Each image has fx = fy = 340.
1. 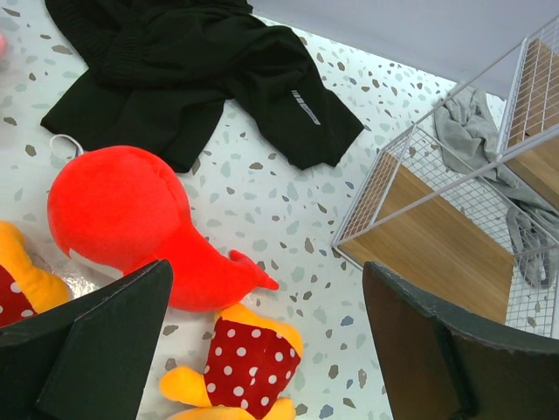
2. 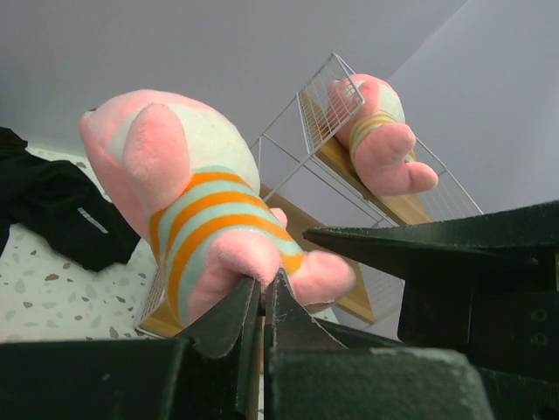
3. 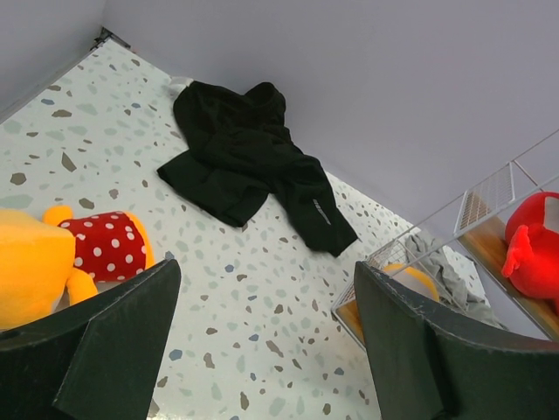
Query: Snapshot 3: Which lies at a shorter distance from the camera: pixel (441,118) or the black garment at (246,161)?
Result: The black garment at (246,161).
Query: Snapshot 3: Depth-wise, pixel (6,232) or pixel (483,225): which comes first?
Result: Pixel (6,232).
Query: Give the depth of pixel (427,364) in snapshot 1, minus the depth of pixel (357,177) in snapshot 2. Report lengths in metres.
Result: -0.310 metres.
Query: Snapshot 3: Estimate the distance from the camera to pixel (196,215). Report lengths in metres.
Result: 0.519 metres.
